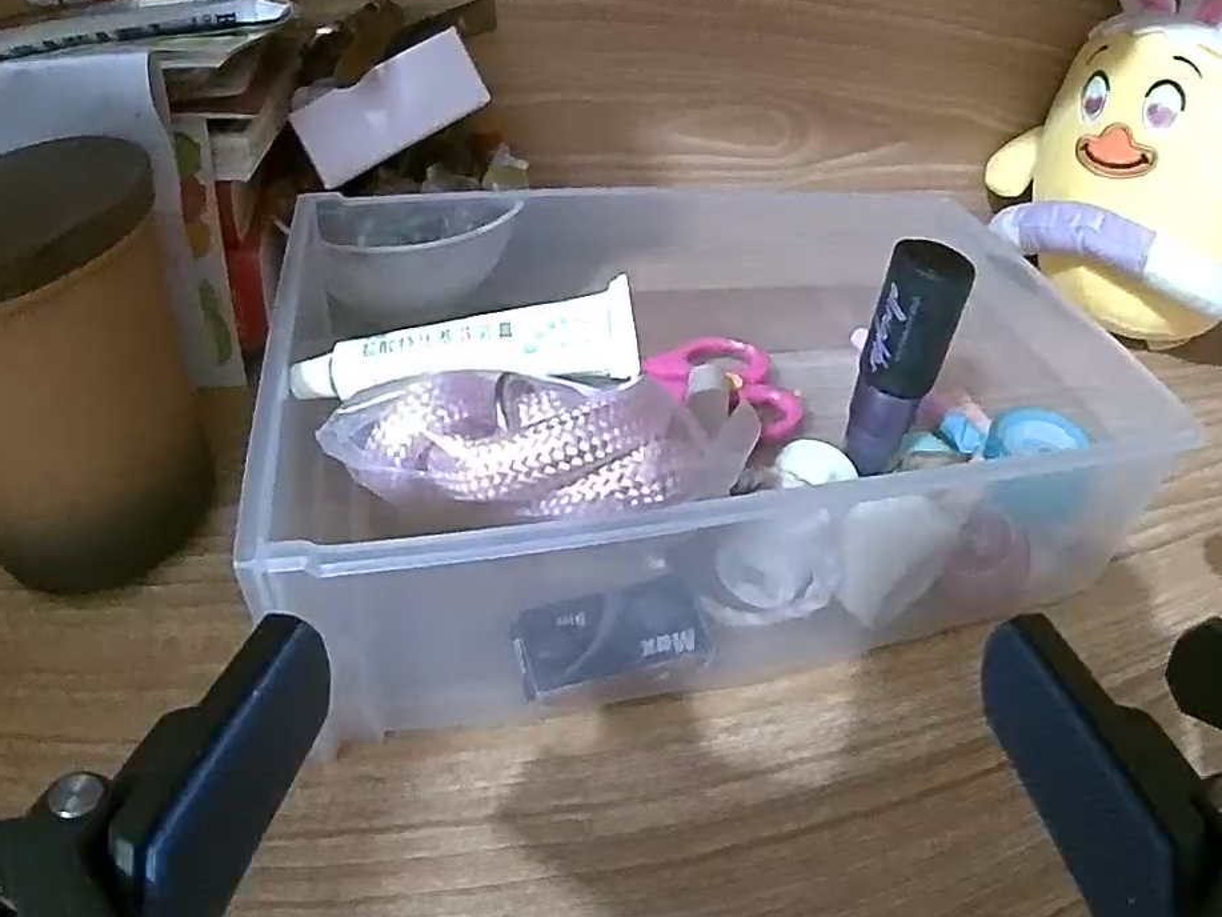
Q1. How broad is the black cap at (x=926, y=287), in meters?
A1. 0.024

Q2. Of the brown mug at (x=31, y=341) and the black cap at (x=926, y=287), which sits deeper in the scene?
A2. black cap

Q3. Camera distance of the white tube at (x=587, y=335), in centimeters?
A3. 18.1

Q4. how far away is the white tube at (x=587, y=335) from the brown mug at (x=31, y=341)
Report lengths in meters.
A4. 0.135

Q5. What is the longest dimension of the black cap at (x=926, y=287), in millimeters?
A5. 48

